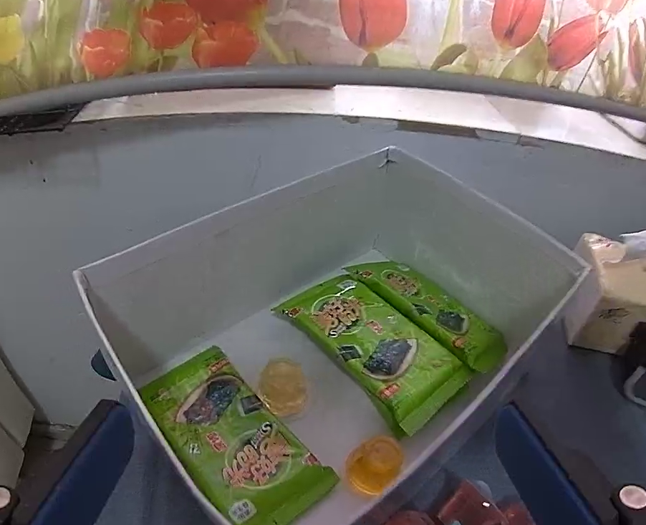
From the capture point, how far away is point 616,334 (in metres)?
0.35

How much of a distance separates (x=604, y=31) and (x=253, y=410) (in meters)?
0.50

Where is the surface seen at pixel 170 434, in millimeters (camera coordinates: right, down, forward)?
(-103, 116, 269)

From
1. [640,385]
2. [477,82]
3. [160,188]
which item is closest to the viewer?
[640,385]

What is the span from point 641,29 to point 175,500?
63.2 centimetres

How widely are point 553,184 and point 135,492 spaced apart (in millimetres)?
520

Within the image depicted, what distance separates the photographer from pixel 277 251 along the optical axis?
1.151 ft

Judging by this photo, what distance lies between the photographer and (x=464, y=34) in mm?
352

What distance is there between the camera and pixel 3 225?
451 mm

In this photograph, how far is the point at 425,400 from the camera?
0.29 metres

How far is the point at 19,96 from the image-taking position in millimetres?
307

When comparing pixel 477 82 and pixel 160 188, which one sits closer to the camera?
pixel 477 82

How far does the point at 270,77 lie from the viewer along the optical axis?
350mm

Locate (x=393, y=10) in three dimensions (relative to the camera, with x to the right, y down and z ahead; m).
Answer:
(0.061, -0.217, 0.332)

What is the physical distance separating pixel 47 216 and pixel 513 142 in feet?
1.77

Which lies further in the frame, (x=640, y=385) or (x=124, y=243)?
(x=124, y=243)

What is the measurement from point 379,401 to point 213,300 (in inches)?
5.71

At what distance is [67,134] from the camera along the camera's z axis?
0.39 m

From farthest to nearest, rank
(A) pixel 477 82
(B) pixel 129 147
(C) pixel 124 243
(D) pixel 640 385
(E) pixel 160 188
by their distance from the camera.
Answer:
(C) pixel 124 243
(E) pixel 160 188
(B) pixel 129 147
(A) pixel 477 82
(D) pixel 640 385

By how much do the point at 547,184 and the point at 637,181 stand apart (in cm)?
15.1

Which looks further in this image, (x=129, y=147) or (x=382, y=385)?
(x=129, y=147)

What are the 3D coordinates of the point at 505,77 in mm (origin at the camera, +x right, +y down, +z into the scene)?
(182, -186, 388)

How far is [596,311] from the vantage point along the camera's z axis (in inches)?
13.34
